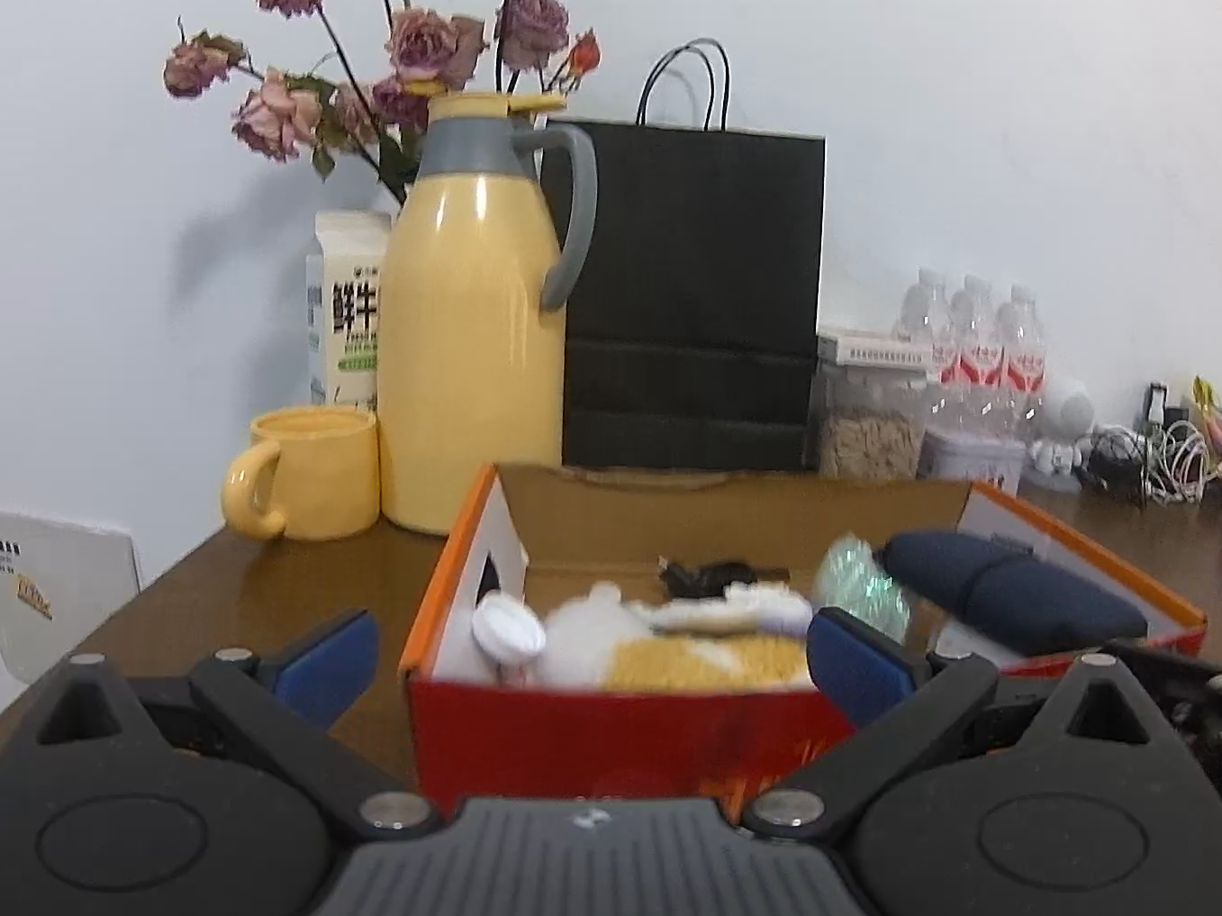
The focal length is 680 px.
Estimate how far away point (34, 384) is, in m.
0.709
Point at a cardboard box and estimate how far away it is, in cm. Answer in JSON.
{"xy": [540, 535], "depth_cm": 40.9}
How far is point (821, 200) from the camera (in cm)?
54.0
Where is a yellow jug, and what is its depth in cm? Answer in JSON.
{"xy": [480, 283], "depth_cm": 43.2}
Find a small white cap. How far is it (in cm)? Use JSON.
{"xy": [510, 632], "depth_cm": 25.0}
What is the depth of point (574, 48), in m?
0.424
